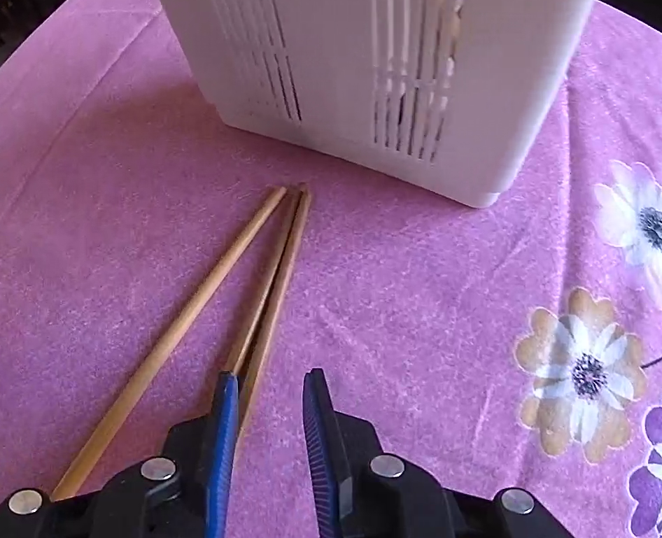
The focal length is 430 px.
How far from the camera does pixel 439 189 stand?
165 millimetres

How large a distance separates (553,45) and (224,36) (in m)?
0.105

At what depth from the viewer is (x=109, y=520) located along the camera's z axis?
0.057 m

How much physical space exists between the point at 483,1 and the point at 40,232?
206 millimetres

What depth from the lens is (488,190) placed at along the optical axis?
15.2 centimetres

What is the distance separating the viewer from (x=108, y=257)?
0.550 ft

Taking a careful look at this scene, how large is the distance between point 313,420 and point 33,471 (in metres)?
0.128

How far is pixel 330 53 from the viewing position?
12.1cm

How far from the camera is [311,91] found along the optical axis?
0.470 feet

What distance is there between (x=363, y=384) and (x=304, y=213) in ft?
0.222

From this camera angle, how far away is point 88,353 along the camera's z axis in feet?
0.495

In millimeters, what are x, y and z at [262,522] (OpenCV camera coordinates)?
(-20, 85, 125)

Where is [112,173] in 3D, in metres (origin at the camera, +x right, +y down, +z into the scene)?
(-0.104, -0.047, 0.186)

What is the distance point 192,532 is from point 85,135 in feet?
0.697

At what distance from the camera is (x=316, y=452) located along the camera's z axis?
9.2 cm

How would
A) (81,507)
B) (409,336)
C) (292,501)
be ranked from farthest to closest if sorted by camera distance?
(409,336) > (292,501) > (81,507)

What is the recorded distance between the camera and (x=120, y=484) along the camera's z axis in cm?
6.7

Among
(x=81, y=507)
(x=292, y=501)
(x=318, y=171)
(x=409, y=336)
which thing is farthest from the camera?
(x=318, y=171)

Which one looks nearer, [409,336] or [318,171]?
[409,336]

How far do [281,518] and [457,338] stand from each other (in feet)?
0.282

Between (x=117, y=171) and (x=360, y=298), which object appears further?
(x=117, y=171)

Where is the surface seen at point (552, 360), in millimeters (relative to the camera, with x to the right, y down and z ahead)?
(83, 32, 142)

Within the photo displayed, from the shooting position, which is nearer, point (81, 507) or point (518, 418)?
point (81, 507)
